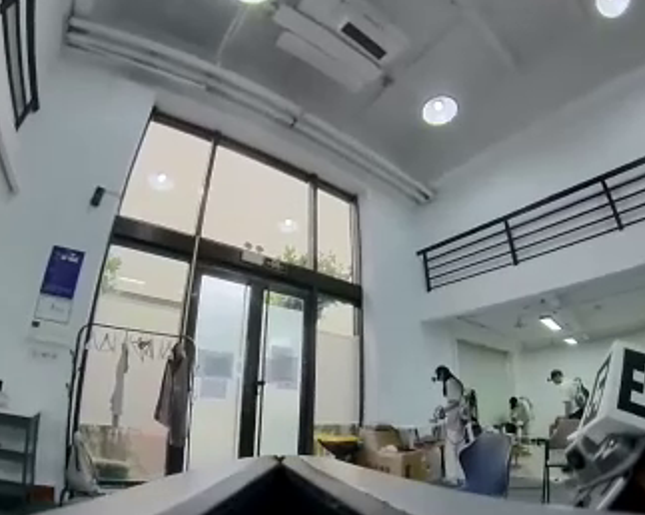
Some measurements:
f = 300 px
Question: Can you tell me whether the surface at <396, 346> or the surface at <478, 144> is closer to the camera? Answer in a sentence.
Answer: That would be the surface at <396, 346>.

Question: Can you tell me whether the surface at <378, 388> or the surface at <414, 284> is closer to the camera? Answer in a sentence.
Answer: That would be the surface at <378, 388>.

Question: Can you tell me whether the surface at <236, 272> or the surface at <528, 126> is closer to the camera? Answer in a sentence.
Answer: That would be the surface at <236, 272>.

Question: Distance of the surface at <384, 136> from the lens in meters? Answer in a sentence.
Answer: It's about 5.24 m away.

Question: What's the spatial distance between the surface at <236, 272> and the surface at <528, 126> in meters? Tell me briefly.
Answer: Roughly 5.04 m in a straight line.

